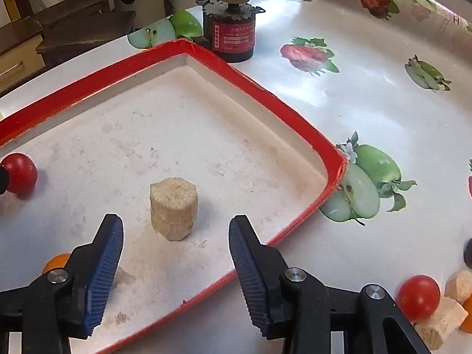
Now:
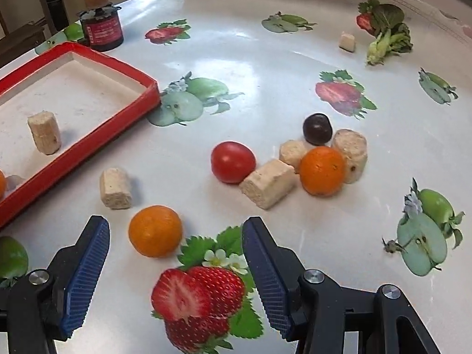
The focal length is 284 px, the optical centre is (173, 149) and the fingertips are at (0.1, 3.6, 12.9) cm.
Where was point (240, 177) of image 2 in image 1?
[423, 317]
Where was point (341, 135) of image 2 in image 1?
out of view
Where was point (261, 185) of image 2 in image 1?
[444, 337]
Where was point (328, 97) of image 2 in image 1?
out of view
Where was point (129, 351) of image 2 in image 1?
out of view
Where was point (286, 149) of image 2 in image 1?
[460, 284]
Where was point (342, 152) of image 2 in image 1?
out of view
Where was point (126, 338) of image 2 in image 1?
out of view
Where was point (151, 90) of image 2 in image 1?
[340, 173]
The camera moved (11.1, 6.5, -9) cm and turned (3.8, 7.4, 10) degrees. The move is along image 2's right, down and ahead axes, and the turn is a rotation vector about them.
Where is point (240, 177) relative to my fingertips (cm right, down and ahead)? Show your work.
Match in image 1: (423, 317)
Lens distortion: too large to triangulate
Depth: about 20.3 cm
Right of the camera = (x - centre x) * depth / focal length = (240 - 173) * 20.3 / 284 = 4.8 cm
Down from the camera = (y - centre y) * depth / focal length = (177 - 149) * 20.3 / 284 = 2.0 cm
Offset = (right, down, depth) - fingertips = (4.8, 2.0, 20.3) - (0.1, 3.6, 12.9) = (4.7, -1.6, 7.4) cm
Between the fingers? no
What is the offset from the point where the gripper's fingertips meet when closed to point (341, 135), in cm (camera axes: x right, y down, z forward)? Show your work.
Match in image 1: out of view, so can't triangulate
Depth: about 20.0 cm
Right of the camera: about 13.5 cm
Down from the camera: about -1.1 cm
Offset = (right, down, depth) - fingertips = (13.5, -1.1, 20.0) - (0.1, 3.6, 12.9) = (13.4, -4.7, 7.1) cm
Between the fingers? no
